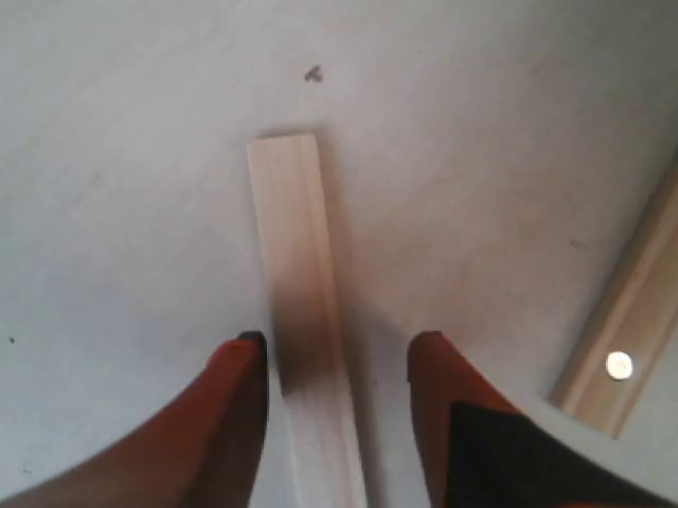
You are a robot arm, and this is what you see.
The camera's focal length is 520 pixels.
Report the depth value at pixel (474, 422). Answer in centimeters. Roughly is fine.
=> ~8cm
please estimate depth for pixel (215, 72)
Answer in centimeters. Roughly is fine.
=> ~13cm
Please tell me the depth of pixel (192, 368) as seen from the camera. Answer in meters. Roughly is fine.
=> ~0.13m
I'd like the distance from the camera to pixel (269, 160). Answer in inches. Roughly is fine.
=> ~5in
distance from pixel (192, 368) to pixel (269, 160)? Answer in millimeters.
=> ~56mm
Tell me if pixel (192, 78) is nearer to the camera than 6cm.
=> No
